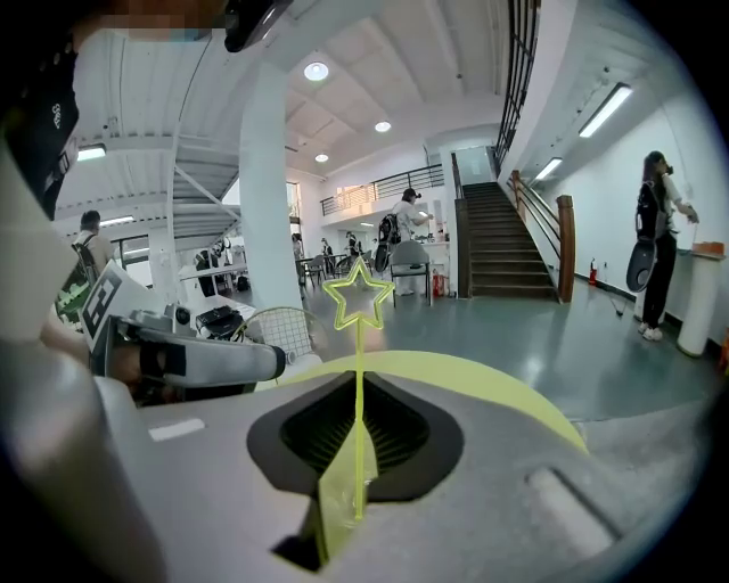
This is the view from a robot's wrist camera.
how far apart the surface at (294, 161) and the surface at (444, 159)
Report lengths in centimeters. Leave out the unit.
658

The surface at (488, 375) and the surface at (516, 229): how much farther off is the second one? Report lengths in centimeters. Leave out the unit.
214

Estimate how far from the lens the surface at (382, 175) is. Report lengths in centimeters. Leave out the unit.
617

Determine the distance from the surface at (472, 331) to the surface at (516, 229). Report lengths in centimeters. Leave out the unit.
264

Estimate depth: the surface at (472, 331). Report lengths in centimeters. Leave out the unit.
133

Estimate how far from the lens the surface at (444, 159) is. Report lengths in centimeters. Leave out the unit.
192

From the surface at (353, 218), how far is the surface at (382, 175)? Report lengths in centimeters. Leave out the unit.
208

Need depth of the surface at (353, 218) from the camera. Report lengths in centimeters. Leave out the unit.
692

